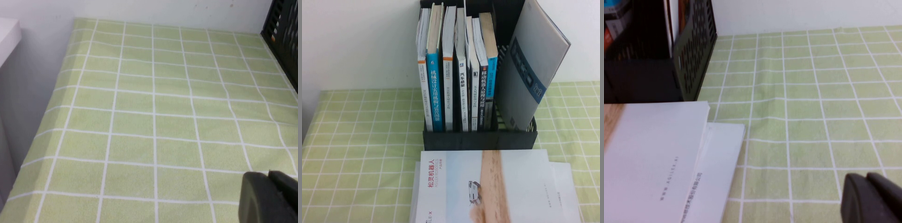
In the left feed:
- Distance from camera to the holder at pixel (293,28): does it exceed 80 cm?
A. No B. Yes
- A. No
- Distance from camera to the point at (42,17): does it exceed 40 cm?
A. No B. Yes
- B. Yes
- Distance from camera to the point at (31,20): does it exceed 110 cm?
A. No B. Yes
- A. No
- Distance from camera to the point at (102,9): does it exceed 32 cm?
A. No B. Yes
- B. Yes
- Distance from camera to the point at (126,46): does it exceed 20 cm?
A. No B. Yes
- B. Yes
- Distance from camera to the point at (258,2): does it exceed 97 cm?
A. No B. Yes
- A. No
